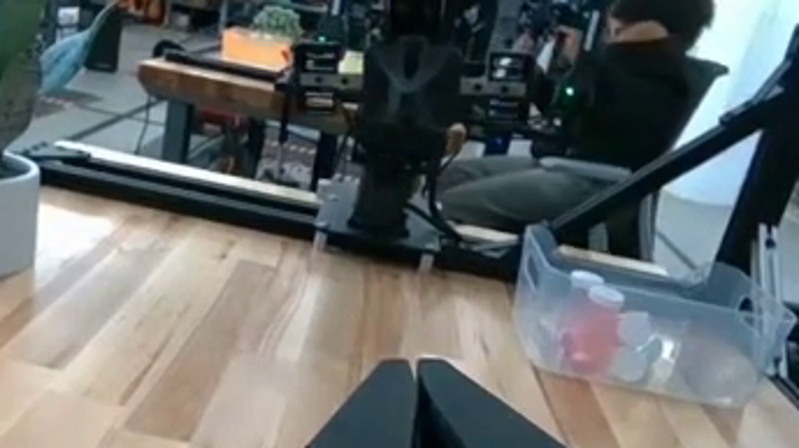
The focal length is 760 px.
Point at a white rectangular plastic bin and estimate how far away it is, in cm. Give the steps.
Position in the image: (718, 326)
Edge pixels: (517, 294), (781, 348)
Size in the image = sqrt((781 - 517)^2 + (348 - 294)^2) = 269 px
Real size: about 21.4 cm
Distance = focal length * real size / size in the image = 760 * 21.4 / 269 = 60.5 cm
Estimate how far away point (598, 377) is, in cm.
59.8
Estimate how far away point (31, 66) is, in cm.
50.3
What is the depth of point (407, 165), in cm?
75.6
